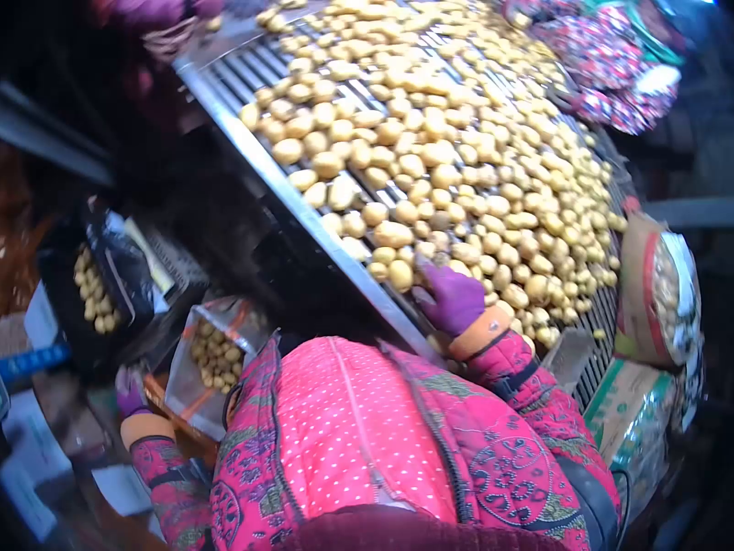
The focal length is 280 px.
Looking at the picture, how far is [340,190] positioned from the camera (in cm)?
44.0

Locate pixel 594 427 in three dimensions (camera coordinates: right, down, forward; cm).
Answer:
(65.5, 44.3, 52.7)

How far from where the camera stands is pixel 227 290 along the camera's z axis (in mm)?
1143

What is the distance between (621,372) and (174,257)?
1604 mm

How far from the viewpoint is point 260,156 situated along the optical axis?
0.388 metres

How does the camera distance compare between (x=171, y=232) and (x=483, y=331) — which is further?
(x=171, y=232)

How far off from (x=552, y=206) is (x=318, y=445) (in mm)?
611

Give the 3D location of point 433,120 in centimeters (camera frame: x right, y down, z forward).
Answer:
(12.1, -28.8, 45.9)

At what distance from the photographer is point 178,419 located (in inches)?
21.74

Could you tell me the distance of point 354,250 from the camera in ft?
1.512

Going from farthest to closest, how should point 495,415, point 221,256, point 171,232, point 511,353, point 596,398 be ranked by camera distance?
point 221,256, point 171,232, point 596,398, point 511,353, point 495,415

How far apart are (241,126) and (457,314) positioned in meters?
0.445

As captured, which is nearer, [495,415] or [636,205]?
[495,415]

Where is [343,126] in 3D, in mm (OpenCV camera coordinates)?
(-43, -257, 440)

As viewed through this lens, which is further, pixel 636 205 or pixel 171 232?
pixel 171 232

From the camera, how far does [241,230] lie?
1145 mm

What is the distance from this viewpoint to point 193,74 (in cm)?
36.6

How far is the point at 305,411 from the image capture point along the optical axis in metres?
0.254

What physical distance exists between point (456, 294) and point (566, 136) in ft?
1.965

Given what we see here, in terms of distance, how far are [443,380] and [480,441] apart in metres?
0.098

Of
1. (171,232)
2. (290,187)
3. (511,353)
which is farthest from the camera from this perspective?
(171,232)

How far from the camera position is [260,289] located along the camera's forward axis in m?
1.157

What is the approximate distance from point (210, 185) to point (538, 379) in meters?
1.342
